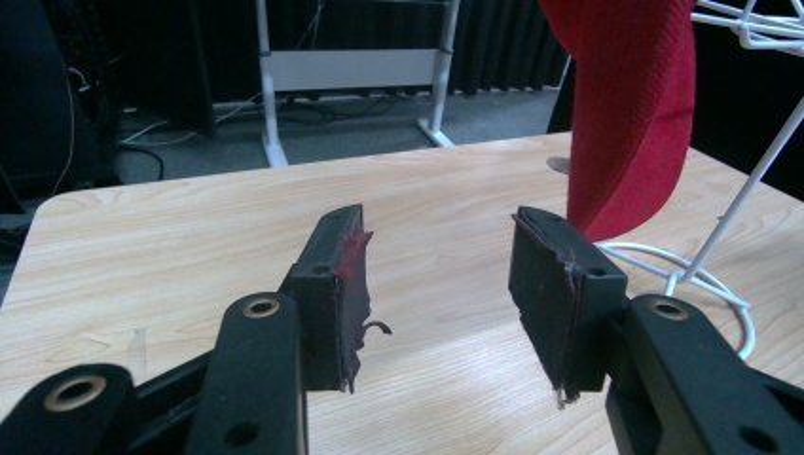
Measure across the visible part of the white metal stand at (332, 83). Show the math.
Actual size: about 74.7 cm
Edges: (262, 83), (446, 83)
Apparent size = 446 - 262 = 184 px
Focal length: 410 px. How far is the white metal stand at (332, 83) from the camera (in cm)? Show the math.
Distance = focal length * actual size / apparent size = 410 * 74.7 / 184 = 166.5 cm
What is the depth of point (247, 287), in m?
0.30
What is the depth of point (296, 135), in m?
1.81
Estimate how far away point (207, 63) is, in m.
1.80
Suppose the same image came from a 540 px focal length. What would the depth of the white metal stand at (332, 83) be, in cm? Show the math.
Distance = focal length * actual size / apparent size = 540 * 74.7 / 184 = 219.2 cm
